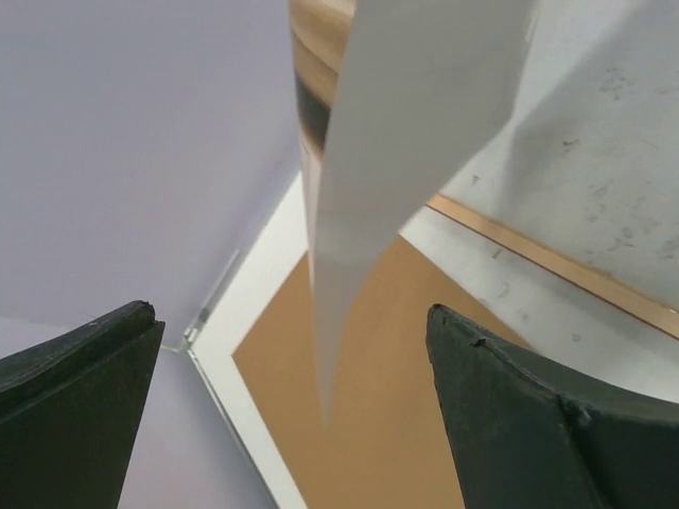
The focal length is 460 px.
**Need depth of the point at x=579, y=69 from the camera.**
48 centimetres

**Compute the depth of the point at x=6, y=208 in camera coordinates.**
53 centimetres

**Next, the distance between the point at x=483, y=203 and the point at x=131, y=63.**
44 centimetres

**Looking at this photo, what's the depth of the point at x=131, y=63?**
54 centimetres

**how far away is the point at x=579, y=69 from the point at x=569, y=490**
51 centimetres

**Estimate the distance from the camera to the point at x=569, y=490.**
7 centimetres

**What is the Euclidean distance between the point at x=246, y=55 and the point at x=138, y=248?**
32 centimetres

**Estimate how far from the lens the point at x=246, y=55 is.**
62 centimetres

